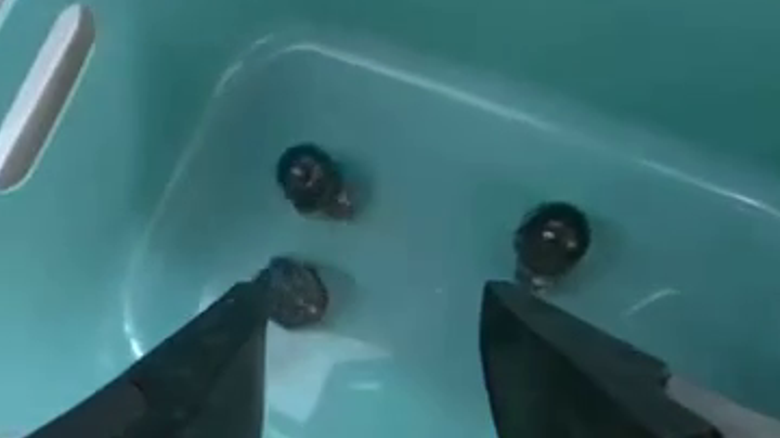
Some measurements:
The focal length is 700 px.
Moving straight along its axis, the tool tip reaches the level of the green tray at column 735, row 59 after 5.1 cm.
To center the green tray at column 735, row 59 on the tool axis, the gripper moves 7.7 cm to the right and 3.0 cm up.
